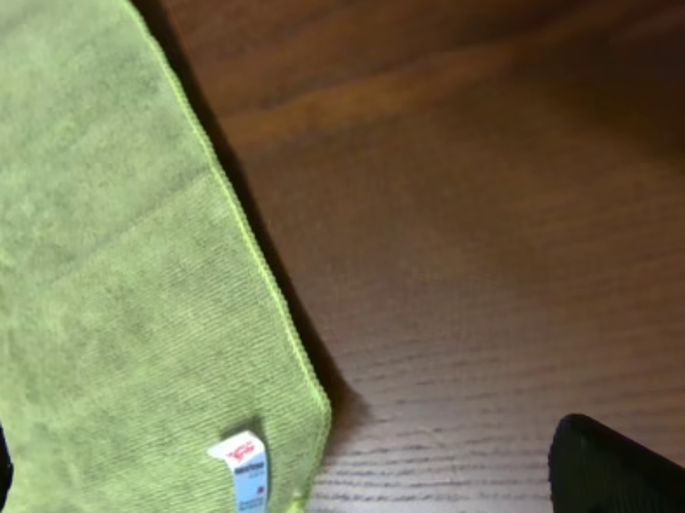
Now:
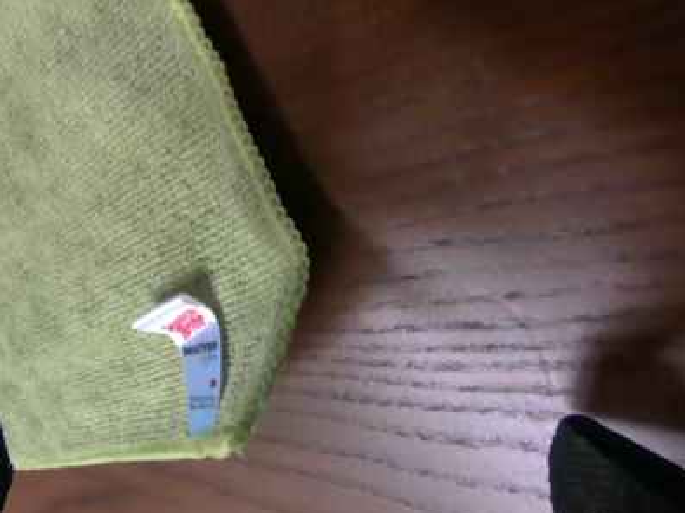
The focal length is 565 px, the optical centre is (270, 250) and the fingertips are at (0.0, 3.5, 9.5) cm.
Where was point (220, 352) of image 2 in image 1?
[266, 468]
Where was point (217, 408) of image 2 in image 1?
[265, 505]
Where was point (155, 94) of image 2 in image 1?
[239, 312]
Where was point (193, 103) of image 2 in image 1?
[263, 319]
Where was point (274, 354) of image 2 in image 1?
[313, 462]
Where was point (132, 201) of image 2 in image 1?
[212, 372]
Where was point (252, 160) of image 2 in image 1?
[300, 353]
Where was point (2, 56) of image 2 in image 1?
[128, 276]
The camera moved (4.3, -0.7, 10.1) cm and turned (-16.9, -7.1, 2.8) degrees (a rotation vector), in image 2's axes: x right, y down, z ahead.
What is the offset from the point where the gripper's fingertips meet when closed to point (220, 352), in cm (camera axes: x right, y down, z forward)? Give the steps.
Same point in image 1: (266, 468)
Lens distortion: small
With the camera's turn undone = (266, 468) rotated by (16.9, 7.1, -2.8) degrees = (341, 291)
Disparity in x = 341 - 220 = 121 px
Pixels from centre = 341 - 270 = 71 px
Depth = (focal length * move right - pixels from centre * move ahead) / disparity = (565 * 4.3 - 71 * 10.1) / 121 = (2429.5 - 717.1) / 121 = 1712.4 / 121 = 14.2 cm
Right of the camera = (x - centre x) * depth / focal length = (220 - 270) * 14.2 / 565 = -1.3 cm
Down from the camera = (y - centre y) * depth / focal length = (352 - 250) * 14.2 / 565 = 2.6 cm
Offset = (right, down, depth) - fingertips = (-1.3, 2.6, 14.2) - (0.0, 3.5, 9.5) = (-1.3, -0.9, 4.7) cm
Would the fingertips close on that exact spot? no
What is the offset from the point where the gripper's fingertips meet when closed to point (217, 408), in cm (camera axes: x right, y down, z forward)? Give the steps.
Same point in image 1: (265, 505)
Lens distortion: small
With the camera's turn undone = (265, 505) rotated by (16.9, 7.1, -2.8) degrees = (341, 323)
Disparity in x = 341 - 217 = 124 px
Pixels from centre = 341 - 270 = 71 px
Depth = (focal length * move right - pixels from centre * move ahead) / disparity = (565 * 4.3 - 71 * 10.1) / 124 = (2429.5 - 717.1) / 124 = 1712.4 / 124 = 13.8 cm
Right of the camera = (x - centre x) * depth / focal length = (217 - 270) * 13.8 / 565 = -1.3 cm
Down from the camera = (y - centre y) * depth / focal length = (408 - 250) * 13.8 / 565 = 3.9 cm
Offset = (right, down, depth) - fingertips = (-1.3, 3.9, 13.8) - (0.0, 3.5, 9.5) = (-1.3, 0.4, 4.3) cm
Would the fingertips close on that exact spot? no
